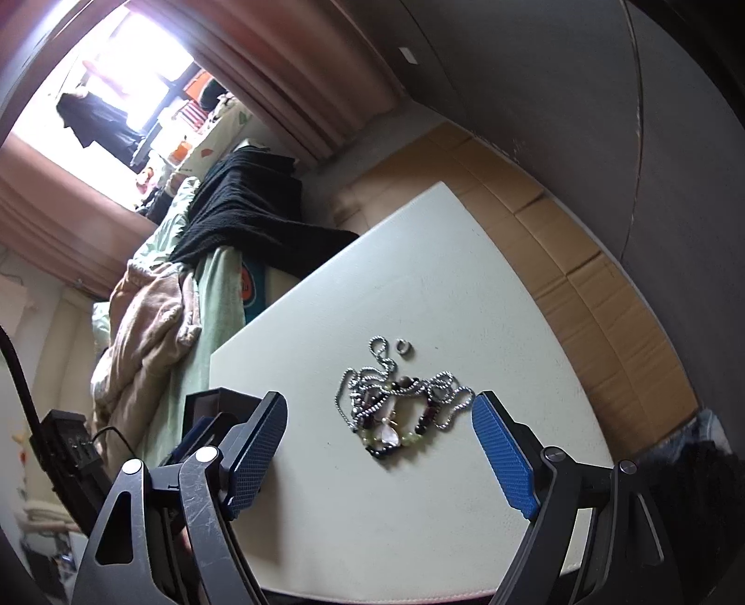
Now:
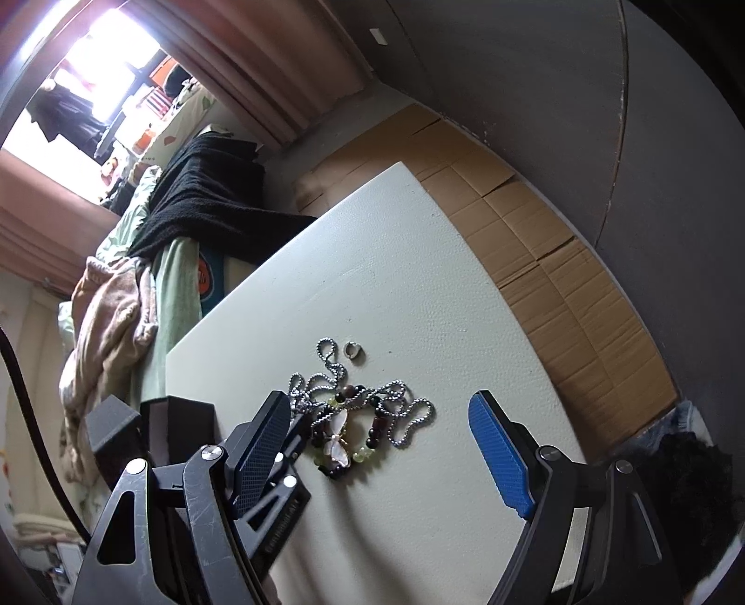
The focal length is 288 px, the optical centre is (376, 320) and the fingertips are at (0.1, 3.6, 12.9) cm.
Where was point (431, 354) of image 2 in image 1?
[475, 351]
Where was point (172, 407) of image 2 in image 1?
[224, 399]
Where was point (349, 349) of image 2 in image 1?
[400, 346]
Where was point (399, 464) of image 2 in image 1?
[443, 446]
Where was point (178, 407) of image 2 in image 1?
[228, 399]
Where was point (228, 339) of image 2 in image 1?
[280, 339]
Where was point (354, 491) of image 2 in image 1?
[399, 470]
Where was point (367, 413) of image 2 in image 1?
[419, 402]
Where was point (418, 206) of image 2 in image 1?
[459, 223]
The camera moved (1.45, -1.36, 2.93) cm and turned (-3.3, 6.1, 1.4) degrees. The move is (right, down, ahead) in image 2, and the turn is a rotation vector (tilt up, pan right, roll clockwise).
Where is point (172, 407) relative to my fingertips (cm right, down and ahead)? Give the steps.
Match in image 1: (224, 399)
Lens distortion: too large to triangulate
Depth by eye ≈ 22.2 cm
Right of the camera ≈ -20.1 cm
Down from the camera ≈ 8.7 cm
From the fingertips = (right, down, depth) - fingertips = (-20.1, 8.7, 22.2) - (0.1, 3.6, 12.9) = (-20.2, 5.1, 9.3) cm
Would the fingertips close on that exact spot? no
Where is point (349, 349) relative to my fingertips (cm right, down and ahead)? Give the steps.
Match in image 1: (400, 346)
Lens distortion: small
Without the rotation = (400, 346) rotated by (3.3, -6.1, -1.4) degrees = (370, 329)
Shift in x = 370 - 349 = 21 px
Pixels from centre = 370 - 376 = -6 px
Depth = (focal length * move right - pixels from centre * move ahead) / shift = (288 * 1.45 - (-6) * 2.93) / 21 = (417.6 - (-17.58)) / 21 = 435.18 / 21 = 20.7 cm
Right of the camera = (x - centre x) * depth / focal length = (349 - 376) * 20.7 / 288 = -1.9 cm
Down from the camera = (y - centre y) * depth / focal length = (349 - 320) * 20.7 / 288 = 2.1 cm
From the fingertips = (right, down, depth) - fingertips = (-1.9, 2.1, 20.7) - (0.1, 3.6, 12.9) = (-2.0, -1.5, 7.8) cm
Would the fingertips close on that exact spot? no
